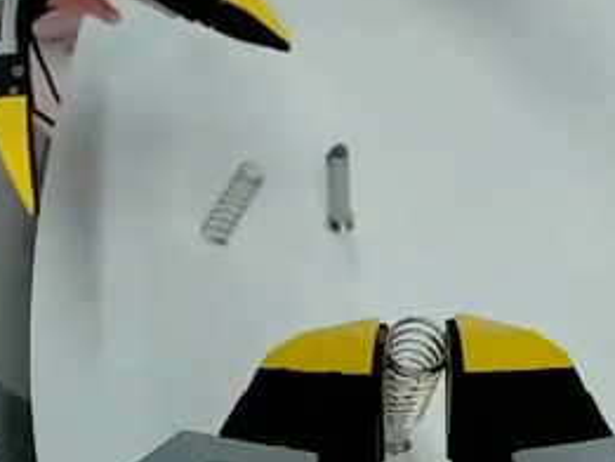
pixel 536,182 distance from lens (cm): 29.0
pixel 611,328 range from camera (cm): 22.6
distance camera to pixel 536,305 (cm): 24.2
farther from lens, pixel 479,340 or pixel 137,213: pixel 137,213
